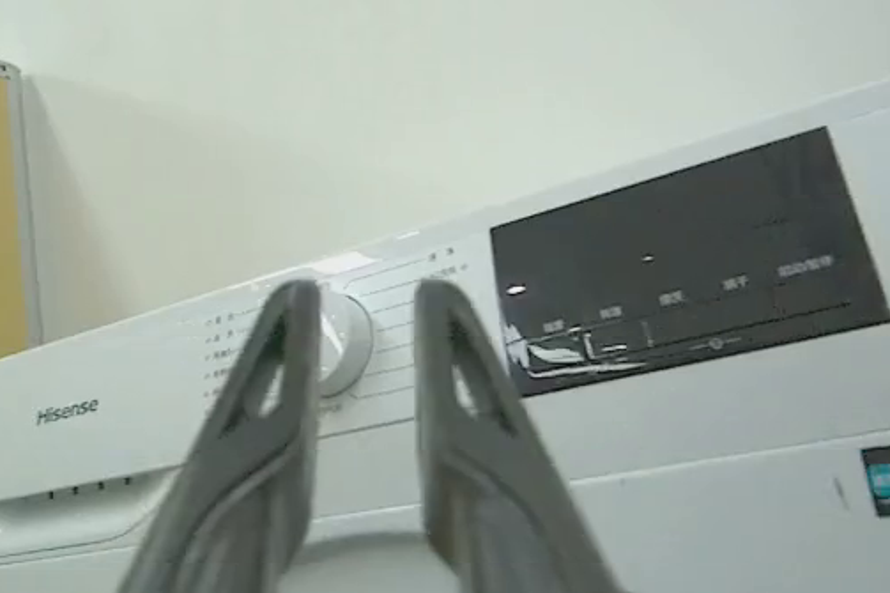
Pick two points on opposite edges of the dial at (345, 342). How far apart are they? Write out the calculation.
Physical size ≈ 4.9 cm
Endpoints: (345, 294), (345, 388)
Apparent size = 388 - 294 = 94 px
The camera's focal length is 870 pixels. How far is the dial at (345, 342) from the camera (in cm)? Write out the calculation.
Distance from the camera = focal length × physical size / apparent size = 870 × 4.9 / 94 = 45.4 cm
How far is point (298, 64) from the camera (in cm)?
108.7
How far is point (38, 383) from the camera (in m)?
0.59
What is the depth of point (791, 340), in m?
0.34
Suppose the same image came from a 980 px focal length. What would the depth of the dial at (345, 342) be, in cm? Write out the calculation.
Distance from the camera = focal length × physical size / apparent size = 980 × 4.9 / 94 = 51.1 cm
